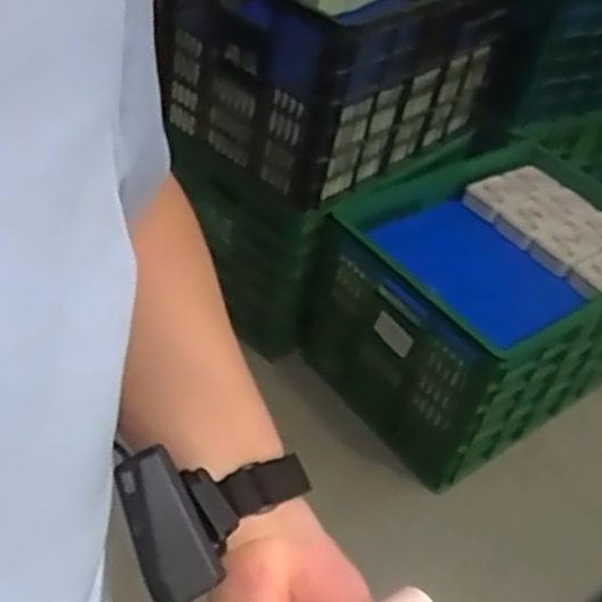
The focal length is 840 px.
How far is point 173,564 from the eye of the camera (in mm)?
392

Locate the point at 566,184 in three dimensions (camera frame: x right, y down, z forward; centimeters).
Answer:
(59.7, -26.3, 187.6)

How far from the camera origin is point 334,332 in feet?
5.638

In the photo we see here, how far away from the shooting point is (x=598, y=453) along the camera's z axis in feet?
5.981

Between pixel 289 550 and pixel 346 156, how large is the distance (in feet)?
3.998

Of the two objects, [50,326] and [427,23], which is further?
[427,23]

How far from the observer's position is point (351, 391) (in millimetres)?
1730

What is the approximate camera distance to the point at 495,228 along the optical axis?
1764 millimetres

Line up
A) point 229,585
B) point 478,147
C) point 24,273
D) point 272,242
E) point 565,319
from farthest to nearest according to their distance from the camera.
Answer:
point 478,147 → point 272,242 → point 565,319 → point 229,585 → point 24,273

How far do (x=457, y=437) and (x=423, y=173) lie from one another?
0.602 metres

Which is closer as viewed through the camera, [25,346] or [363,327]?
[25,346]

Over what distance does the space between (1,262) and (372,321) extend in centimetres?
142.3

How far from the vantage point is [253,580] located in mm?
423

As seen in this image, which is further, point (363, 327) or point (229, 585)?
point (363, 327)

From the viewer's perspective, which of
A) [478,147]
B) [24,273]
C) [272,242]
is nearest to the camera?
[24,273]

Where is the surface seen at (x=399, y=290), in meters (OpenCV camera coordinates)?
(0.183, -0.021, 1.558)

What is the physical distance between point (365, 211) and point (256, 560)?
4.453ft

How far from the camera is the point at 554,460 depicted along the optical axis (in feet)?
6.053

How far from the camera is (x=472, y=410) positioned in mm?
1516

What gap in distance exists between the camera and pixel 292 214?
1645 mm

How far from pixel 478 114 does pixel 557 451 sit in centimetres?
76.9

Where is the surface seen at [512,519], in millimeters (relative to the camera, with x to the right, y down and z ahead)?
(452, 465, 1824)

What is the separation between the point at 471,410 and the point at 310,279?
16.38 inches
